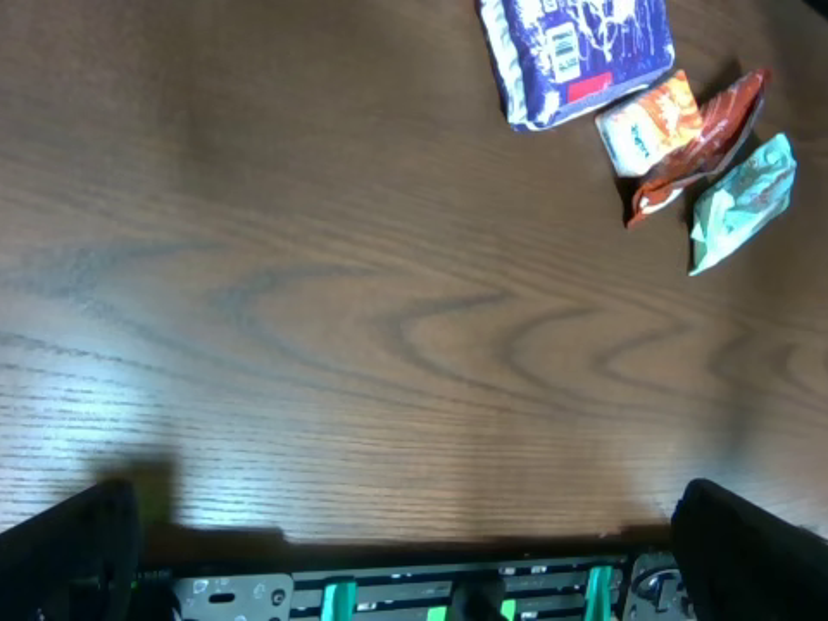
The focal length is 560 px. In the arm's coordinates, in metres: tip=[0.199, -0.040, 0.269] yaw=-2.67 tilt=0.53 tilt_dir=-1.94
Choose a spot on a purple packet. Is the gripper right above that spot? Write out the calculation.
Purple packet: pixel (582, 50)
Where the gripper would land: (221, 318)
Error right in the picture ≈ 0.226 m
Error up in the picture ≈ 0.177 m
Picture right, in the arm's axes = (cos(yaw), sin(yaw)) = (cos(-2.67), sin(-2.67)) = (-0.891, -0.454)
Picture up, in the arm's axes = (-sin(yaw), cos(yaw)) = (0.454, -0.891)
Move = error right × picture right + error up × picture up = 0.226 × (-0.891, -0.454) + 0.177 × (0.454, -0.891) = (-0.121, -0.260) m
New position = tip + move = (0.199, -0.040) + (-0.121, -0.260) = (0.078, -0.300) m
Length of the move = √((-0.121)² + (-0.260)²) = 0.287 m
Lined up (within 0.02 m)? 0.287 ≥ 0.02, so no
